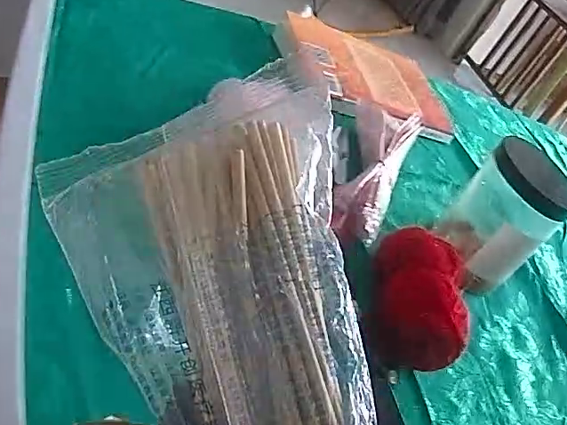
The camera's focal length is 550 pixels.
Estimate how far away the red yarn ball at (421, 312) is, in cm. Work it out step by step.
Real size ≈ 6.6 cm
Edge pixels: (421, 267), (421, 370)
Size in the image = 370 - 267 = 103 px
Depth = focal length * real size / size in the image = 550 * 6.6 / 103 = 35.2 cm
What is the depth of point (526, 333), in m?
0.46
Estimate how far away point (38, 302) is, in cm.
27.6
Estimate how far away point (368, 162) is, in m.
0.47
